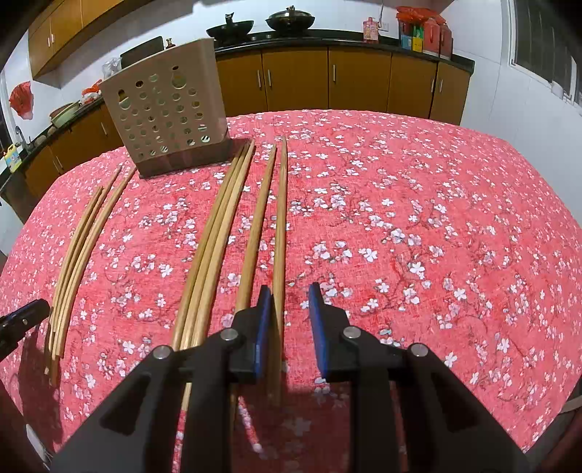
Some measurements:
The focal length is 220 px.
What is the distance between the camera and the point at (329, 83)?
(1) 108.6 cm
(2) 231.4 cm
(1)
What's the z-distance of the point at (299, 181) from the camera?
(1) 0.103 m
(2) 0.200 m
(2)
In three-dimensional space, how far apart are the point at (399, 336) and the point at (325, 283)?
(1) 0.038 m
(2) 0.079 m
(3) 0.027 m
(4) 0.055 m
(4)
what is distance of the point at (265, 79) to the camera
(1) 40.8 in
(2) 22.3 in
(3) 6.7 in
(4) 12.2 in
(1)
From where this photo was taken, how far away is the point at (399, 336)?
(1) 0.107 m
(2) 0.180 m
(1)
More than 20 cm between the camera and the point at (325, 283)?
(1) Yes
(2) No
(2)
